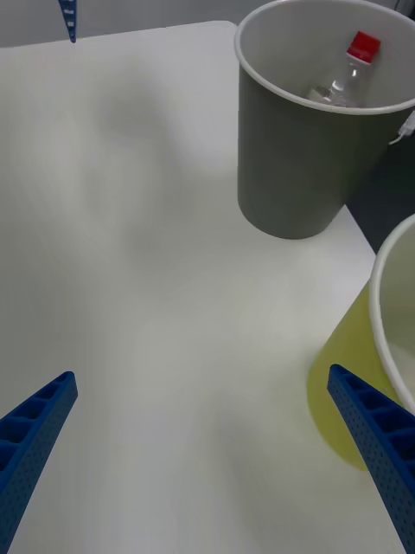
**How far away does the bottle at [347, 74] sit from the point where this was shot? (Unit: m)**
It's 0.438 metres away.

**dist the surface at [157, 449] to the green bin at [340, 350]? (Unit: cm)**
I'd say 22.3 centimetres.

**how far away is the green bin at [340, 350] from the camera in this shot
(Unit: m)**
Roughly 0.286 metres.

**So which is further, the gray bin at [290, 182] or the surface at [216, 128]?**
I think the surface at [216, 128].

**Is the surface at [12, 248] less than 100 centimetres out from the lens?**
Yep

